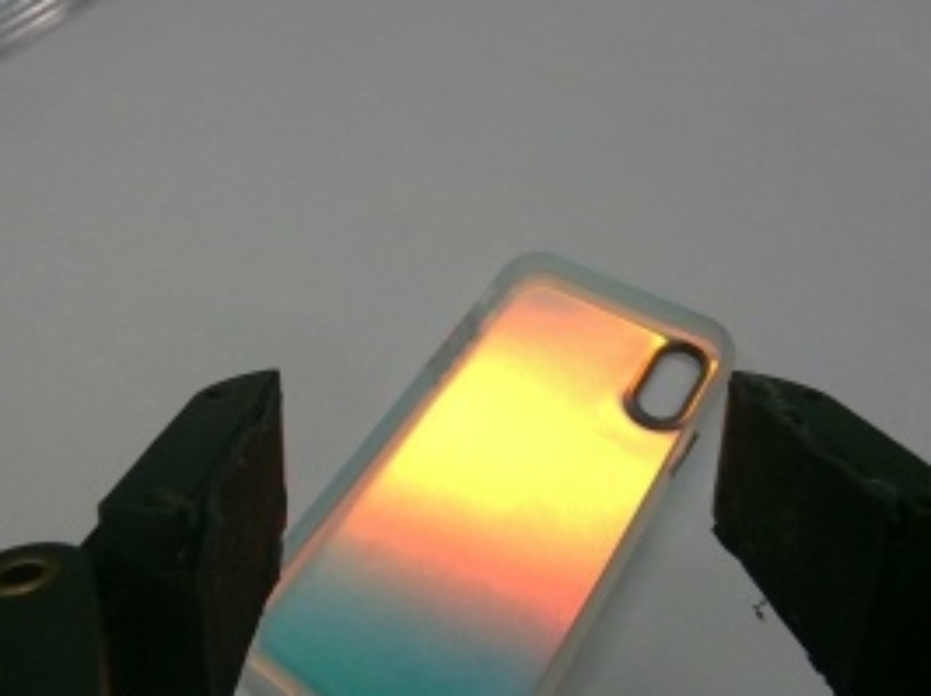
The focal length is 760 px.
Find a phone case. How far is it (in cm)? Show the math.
Location: (460, 543)
Endpoints: (357, 452), (608, 591)
Apparent size = sqrt((608 - 357)**2 + (591 - 452)**2) = 287 px
Real size ~ 7.6 cm
Distance = focal length * real size / apparent size = 760 * 7.6 / 287 = 20.1 cm
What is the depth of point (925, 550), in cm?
6.4
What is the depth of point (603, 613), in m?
0.185
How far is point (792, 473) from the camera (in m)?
0.077
